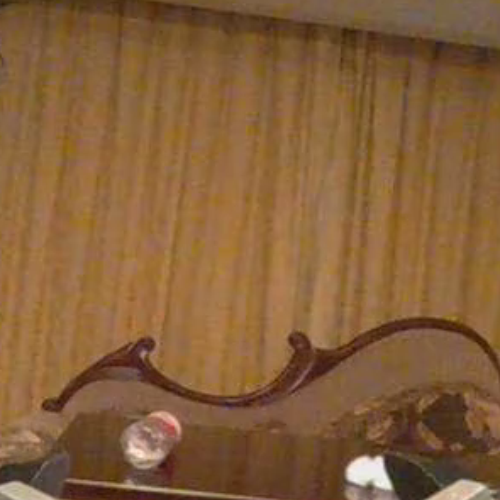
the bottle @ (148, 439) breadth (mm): 94
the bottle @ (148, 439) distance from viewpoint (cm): 92
